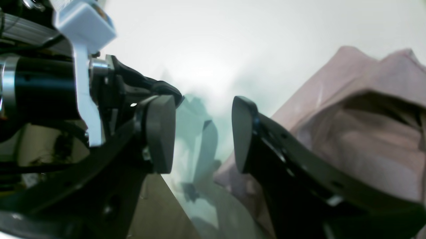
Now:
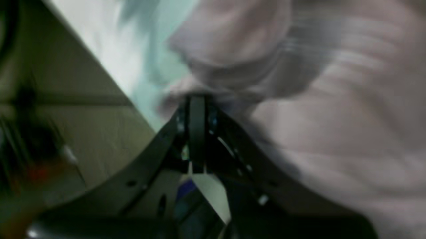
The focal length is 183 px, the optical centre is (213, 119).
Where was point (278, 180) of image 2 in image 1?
on the gripper
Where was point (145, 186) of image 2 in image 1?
on the gripper
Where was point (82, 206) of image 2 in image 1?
on the gripper
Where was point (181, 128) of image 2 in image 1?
on the gripper
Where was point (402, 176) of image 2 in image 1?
out of view
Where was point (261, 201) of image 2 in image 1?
on the gripper
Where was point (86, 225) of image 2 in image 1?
on the gripper
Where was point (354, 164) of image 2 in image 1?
out of view
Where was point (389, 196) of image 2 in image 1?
out of view
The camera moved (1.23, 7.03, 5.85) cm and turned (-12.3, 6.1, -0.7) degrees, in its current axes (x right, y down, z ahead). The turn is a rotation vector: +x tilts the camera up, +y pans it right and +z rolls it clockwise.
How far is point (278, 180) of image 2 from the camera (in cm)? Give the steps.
Same point in image 1: it moves with the camera, so can't triangulate
Depth by eye ≈ 6.1 cm
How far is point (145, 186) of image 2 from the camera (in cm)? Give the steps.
Same point in image 1: it moves with the camera, so can't triangulate
Depth by eye ≈ 5.5 cm
